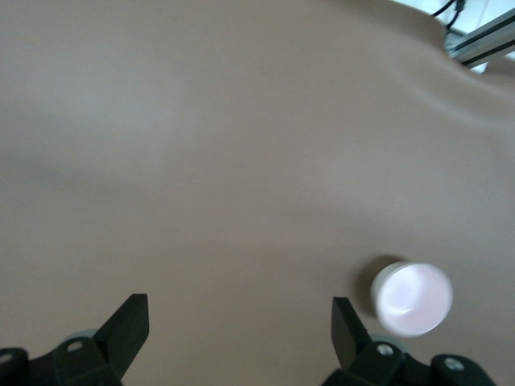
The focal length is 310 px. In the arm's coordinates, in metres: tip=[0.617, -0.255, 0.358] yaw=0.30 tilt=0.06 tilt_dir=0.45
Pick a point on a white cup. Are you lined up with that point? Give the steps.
White cup: pixel (412, 293)
Going straight down, the gripper lands at: (240, 217)
Error right in the image ~ 0.273 m
Error up in the image ~ -0.124 m
Image right, in the arm's axes = (cos(yaw), sin(yaw)) = (cos(0.30), sin(0.30)) = (0.955, 0.296)
Image up, in the arm's axes = (-sin(yaw), cos(yaw)) = (-0.296, 0.955)
Move = error right * image right + error up * image up = 0.273 * (0.955, 0.296) + (-0.124) * (-0.296, 0.955) = (0.297, -0.038) m
Goal = tip + move = (0.617, -0.255) + (0.297, -0.038) = (0.914, -0.293) m
Distance to move = sqrt(0.297**2 + (-0.038)**2) = 0.299 m
Lined up (within 0.02 m)? 0.299 >= 0.02, so no
